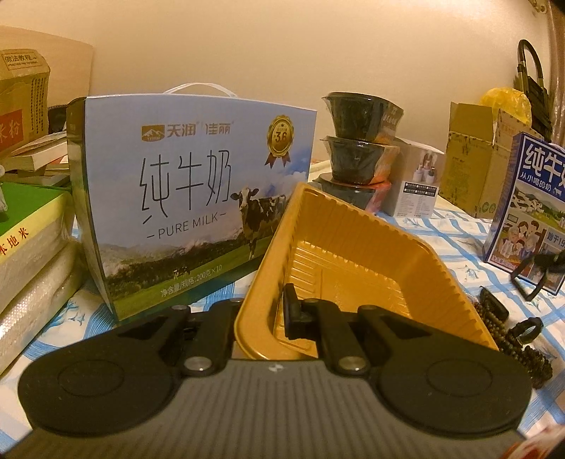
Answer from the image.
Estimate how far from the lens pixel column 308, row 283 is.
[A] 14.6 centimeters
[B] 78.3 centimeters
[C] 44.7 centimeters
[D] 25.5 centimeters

[D]

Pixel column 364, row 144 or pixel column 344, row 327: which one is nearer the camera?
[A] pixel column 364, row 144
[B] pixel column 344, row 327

[B]

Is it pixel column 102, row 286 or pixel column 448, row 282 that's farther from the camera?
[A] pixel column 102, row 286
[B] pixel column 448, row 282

[B]

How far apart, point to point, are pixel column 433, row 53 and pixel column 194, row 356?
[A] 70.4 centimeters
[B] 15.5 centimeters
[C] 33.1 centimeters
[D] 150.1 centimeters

[D]

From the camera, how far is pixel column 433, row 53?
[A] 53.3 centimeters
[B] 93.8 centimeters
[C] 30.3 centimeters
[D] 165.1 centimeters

[B]

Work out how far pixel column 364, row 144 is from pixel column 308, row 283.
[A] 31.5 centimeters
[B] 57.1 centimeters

[A]

